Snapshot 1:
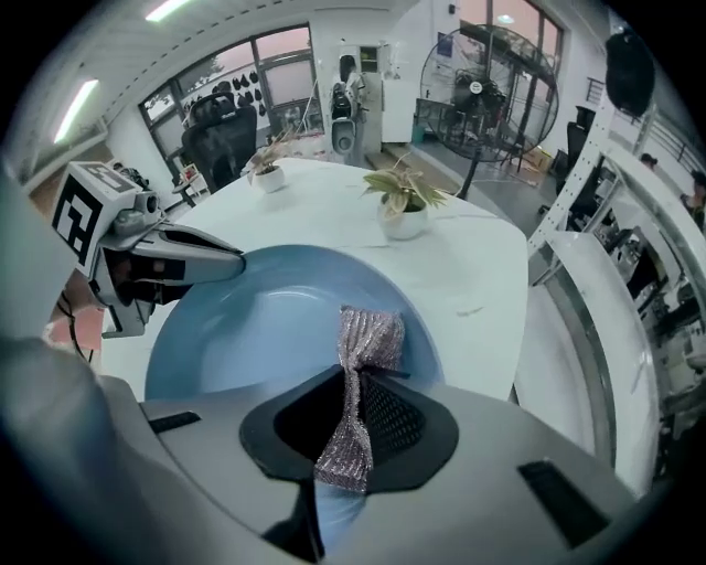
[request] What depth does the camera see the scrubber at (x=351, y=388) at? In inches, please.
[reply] about 4 inches
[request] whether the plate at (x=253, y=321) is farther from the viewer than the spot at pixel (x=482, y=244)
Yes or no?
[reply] no
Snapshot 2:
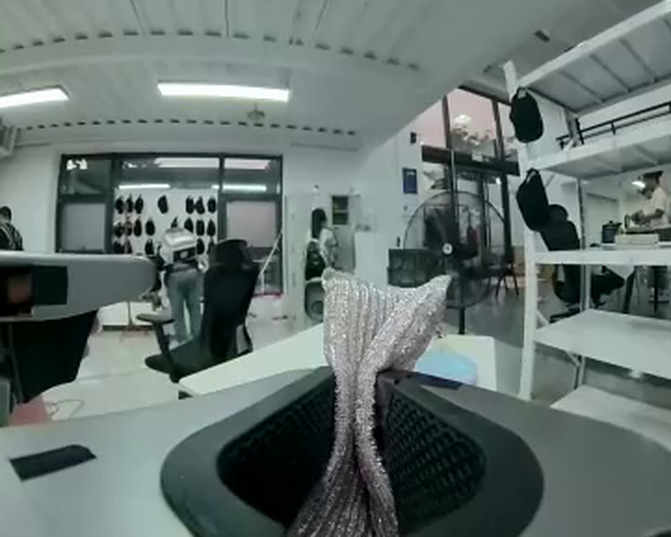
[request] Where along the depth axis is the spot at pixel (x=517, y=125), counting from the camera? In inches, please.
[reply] about 40 inches
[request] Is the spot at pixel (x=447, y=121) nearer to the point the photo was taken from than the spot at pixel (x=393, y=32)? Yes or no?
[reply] no
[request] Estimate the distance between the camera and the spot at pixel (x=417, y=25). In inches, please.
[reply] about 67 inches
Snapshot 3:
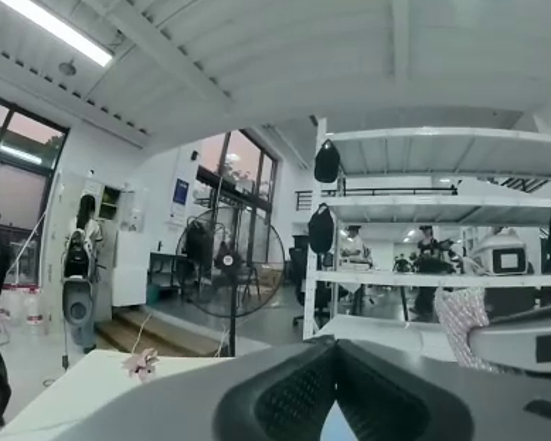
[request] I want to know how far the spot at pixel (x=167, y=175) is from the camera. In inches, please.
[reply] about 149 inches
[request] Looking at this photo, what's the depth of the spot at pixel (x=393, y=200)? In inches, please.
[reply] about 39 inches
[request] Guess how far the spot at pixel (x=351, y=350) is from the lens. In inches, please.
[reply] about 3 inches
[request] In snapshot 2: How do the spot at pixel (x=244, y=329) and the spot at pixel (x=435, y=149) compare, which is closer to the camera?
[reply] the spot at pixel (x=244, y=329)
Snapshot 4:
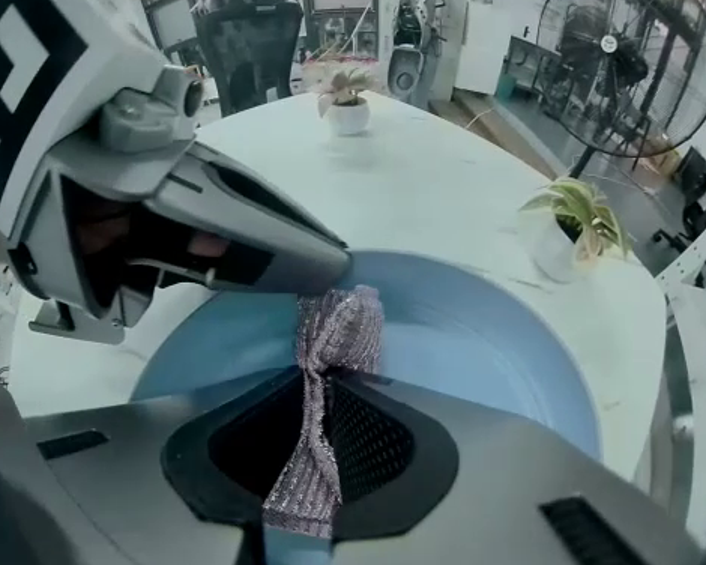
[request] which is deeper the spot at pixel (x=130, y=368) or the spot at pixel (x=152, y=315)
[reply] the spot at pixel (x=152, y=315)
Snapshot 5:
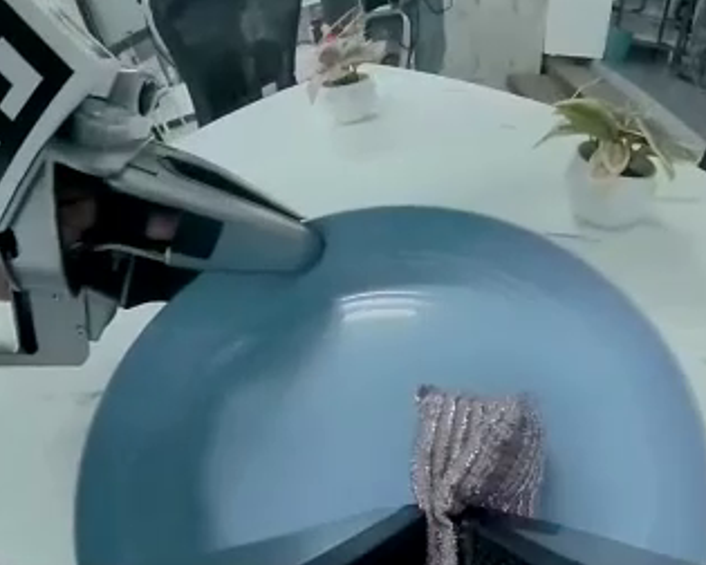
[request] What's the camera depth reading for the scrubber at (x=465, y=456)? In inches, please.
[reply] about 4 inches
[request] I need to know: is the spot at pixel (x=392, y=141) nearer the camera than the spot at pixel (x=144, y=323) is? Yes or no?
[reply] no
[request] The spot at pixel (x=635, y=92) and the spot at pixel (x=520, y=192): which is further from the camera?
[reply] the spot at pixel (x=635, y=92)
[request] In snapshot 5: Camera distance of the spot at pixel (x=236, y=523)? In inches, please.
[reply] about 5 inches
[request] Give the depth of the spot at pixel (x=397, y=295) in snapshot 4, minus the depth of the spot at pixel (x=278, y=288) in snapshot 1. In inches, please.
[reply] -1 inch
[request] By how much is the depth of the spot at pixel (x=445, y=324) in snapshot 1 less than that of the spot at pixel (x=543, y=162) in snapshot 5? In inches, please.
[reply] 5 inches
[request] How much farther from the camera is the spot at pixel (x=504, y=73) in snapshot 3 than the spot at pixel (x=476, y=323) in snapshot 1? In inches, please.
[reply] 33 inches
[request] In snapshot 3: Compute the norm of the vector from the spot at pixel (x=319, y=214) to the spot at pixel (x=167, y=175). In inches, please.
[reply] about 138 inches
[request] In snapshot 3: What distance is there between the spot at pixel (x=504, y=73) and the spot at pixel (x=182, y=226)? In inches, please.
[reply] about 196 inches
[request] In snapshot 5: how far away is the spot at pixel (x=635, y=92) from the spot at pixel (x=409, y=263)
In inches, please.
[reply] about 102 inches
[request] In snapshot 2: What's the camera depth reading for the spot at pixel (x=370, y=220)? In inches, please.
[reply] about 160 inches
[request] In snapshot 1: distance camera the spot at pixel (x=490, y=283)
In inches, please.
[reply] about 6 inches
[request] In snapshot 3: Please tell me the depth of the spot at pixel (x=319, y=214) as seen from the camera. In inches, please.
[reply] about 44 inches
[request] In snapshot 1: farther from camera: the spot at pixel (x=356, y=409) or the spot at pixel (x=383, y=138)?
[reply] the spot at pixel (x=383, y=138)
